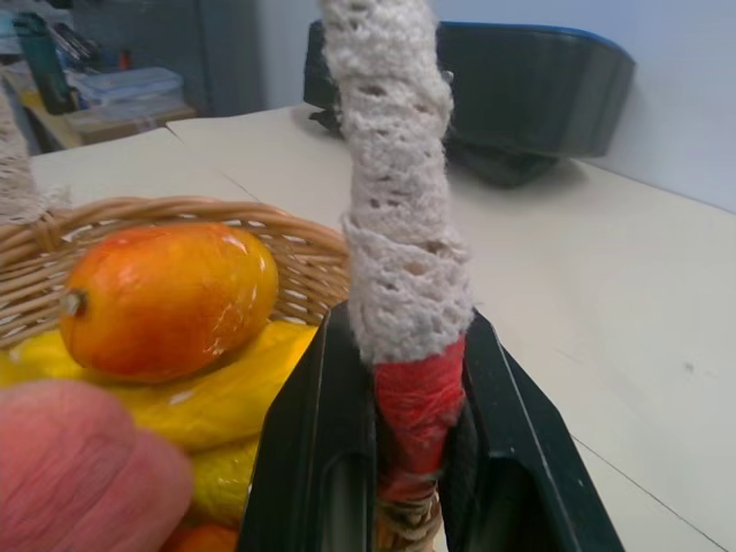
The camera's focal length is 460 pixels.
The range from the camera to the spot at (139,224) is 21.4 centimetres.
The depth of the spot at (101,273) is 15.1 centimetres.
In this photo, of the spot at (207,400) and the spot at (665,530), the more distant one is the spot at (665,530).
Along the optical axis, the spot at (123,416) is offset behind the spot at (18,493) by 2.7 centimetres.
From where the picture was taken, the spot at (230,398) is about 16.2 centimetres away.
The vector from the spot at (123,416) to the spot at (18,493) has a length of 2.9 centimetres.
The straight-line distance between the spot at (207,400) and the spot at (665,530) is 22.3 centimetres.
